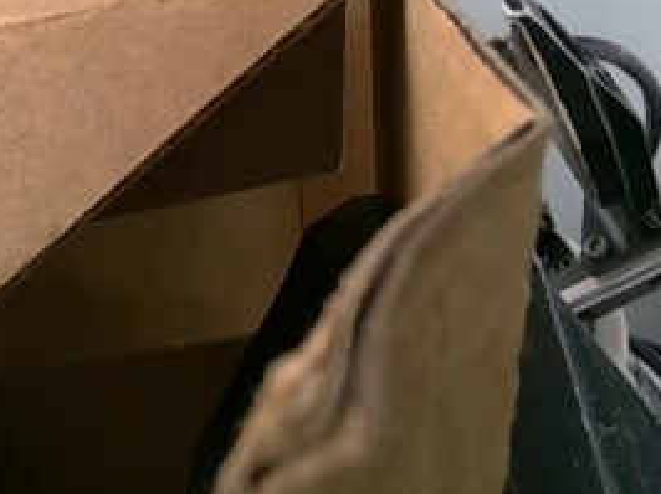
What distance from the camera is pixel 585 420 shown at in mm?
69

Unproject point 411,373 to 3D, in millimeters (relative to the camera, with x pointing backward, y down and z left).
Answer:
(-61, 8, -5)

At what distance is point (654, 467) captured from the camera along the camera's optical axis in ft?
0.232

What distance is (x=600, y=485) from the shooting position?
0.067 m

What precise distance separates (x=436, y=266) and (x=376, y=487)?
14 mm

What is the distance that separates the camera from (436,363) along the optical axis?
6.2cm

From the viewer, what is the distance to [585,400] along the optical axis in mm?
70

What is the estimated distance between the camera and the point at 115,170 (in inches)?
2.38

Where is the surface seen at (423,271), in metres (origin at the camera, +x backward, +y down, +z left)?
(-0.060, 0.001, -0.006)

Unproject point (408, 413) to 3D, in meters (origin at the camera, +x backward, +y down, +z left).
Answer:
(-0.062, 0.010, -0.005)

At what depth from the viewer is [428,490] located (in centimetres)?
6.4

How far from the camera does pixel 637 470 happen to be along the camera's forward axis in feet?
0.229

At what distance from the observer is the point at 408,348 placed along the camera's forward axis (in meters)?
0.061
